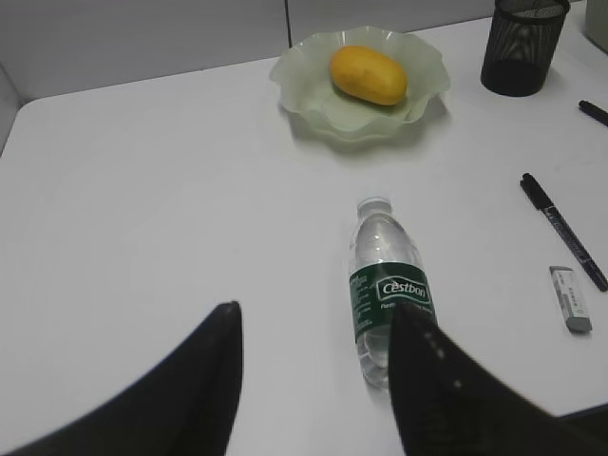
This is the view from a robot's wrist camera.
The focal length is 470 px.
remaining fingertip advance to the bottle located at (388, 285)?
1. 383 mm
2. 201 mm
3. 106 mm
2. 201 mm
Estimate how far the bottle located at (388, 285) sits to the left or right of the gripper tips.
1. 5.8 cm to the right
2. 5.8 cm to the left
1. 5.8 cm to the right
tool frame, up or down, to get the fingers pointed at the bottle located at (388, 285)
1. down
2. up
1. down
